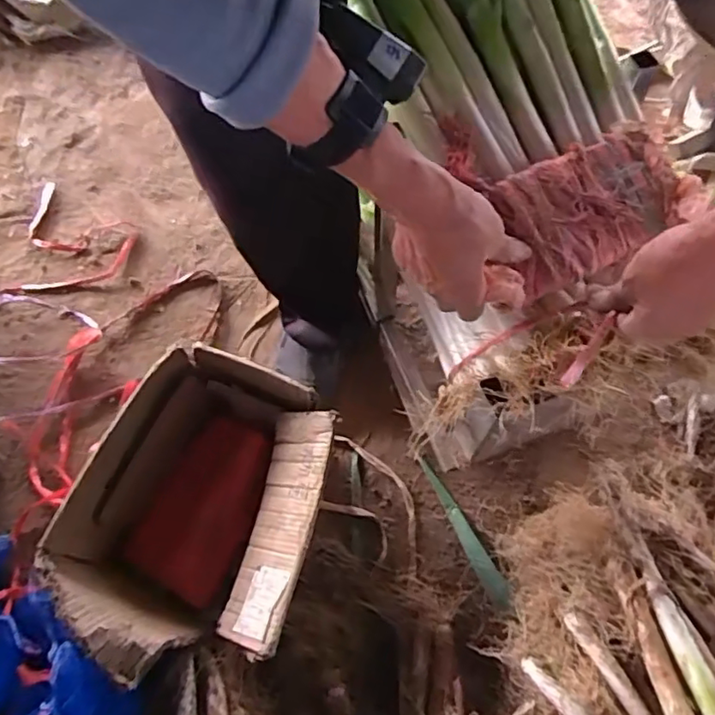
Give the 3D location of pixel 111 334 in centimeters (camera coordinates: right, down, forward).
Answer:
(-43.1, -4.0, 103.0)

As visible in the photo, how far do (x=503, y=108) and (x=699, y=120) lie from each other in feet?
2.733

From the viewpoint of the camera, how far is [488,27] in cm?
60.3

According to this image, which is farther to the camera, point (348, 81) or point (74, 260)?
point (74, 260)

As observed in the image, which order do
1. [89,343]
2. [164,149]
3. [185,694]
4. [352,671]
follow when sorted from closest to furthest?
1. [185,694]
2. [352,671]
3. [89,343]
4. [164,149]

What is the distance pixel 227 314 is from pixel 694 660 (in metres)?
0.817

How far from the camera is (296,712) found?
0.754 meters

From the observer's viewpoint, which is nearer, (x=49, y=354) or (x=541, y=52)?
(x=541, y=52)

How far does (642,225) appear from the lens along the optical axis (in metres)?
0.544

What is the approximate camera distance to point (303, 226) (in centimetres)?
93.4

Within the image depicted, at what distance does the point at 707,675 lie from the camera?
606 mm

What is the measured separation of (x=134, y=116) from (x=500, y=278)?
3.507 ft

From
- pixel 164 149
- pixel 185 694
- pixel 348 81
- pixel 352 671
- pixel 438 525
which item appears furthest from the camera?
pixel 164 149

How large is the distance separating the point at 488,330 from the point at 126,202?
2.902ft

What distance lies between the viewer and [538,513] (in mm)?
862

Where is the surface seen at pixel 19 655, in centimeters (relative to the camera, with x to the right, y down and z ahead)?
(-43.7, 38.5, 76.2)

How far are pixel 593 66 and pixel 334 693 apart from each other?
795 millimetres

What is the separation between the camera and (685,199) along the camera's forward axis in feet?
1.799

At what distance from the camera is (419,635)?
30.41 inches

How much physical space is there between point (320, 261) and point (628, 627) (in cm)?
65.0

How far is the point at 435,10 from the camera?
59.5 cm

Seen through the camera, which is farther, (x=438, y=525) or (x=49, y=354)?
(x=49, y=354)

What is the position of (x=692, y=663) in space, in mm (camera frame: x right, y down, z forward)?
(348, 319, 613)
